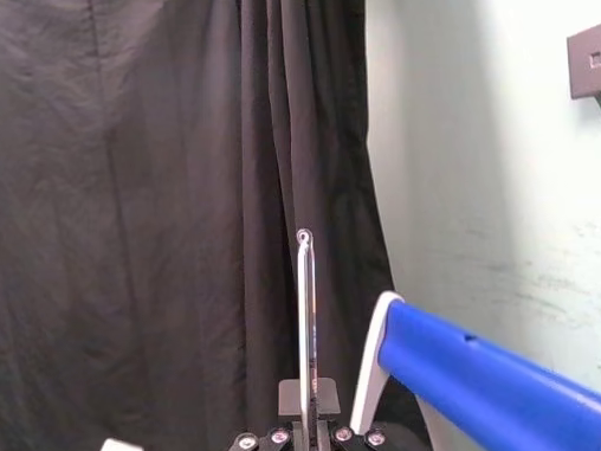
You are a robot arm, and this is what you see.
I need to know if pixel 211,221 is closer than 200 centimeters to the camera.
yep
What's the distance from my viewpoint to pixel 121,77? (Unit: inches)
45.7 inches
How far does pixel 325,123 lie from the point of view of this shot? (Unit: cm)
94.0 centimeters
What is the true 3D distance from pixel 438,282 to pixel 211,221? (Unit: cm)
56.5 centimeters
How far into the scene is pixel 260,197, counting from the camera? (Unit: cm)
100.3 centimeters
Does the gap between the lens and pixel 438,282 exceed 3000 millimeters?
nope
